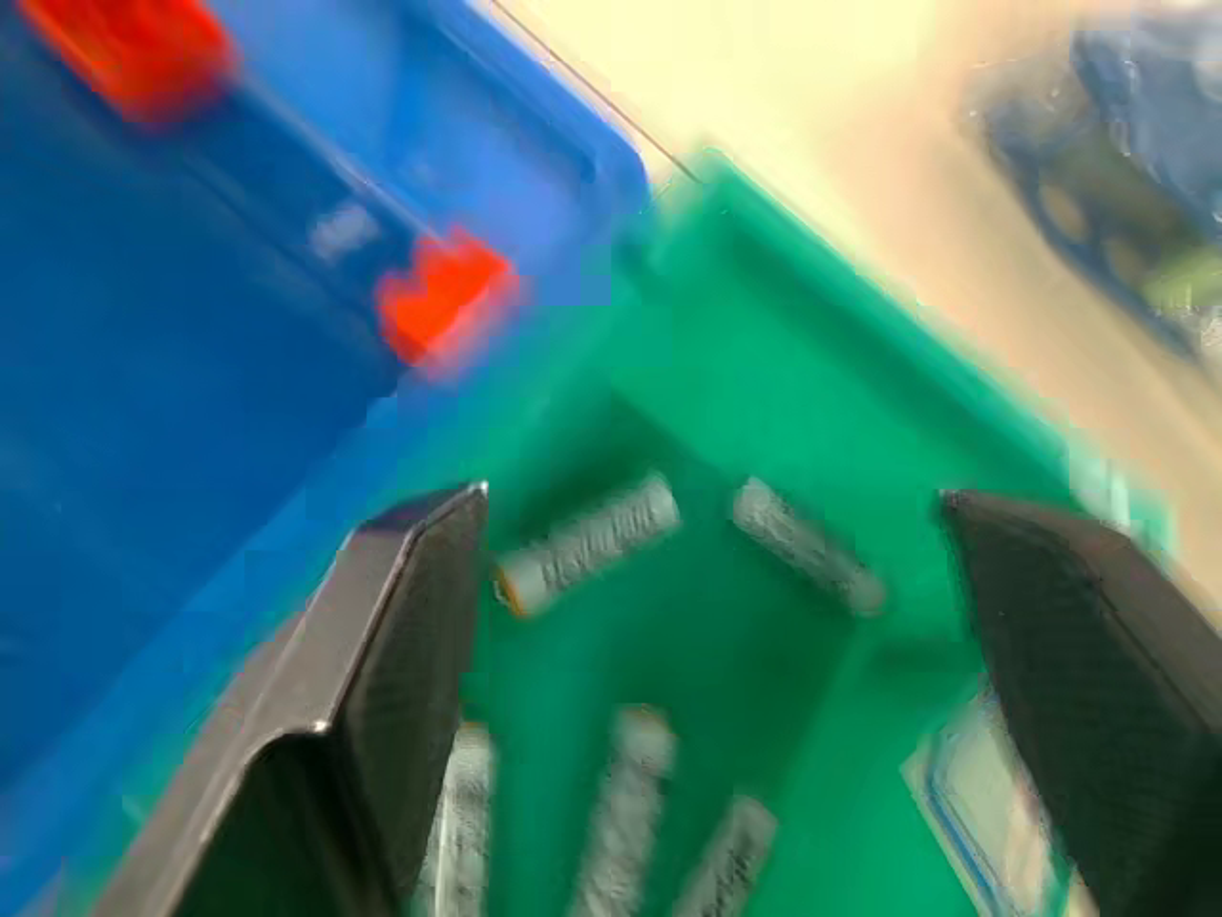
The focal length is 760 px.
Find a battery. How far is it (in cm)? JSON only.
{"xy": [531, 577], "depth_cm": 17.1}
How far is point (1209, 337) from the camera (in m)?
0.270
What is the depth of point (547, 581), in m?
0.174
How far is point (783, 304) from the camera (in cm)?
15.0
